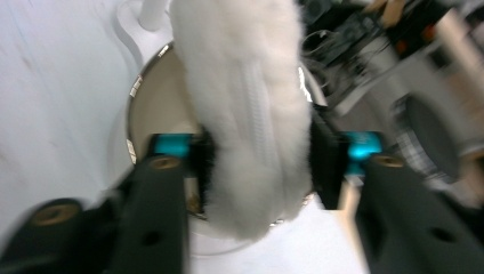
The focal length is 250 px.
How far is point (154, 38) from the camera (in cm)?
23.9
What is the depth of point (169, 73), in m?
0.161
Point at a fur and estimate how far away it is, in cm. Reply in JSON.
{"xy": [238, 35], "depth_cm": 9.1}
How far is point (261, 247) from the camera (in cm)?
22.6
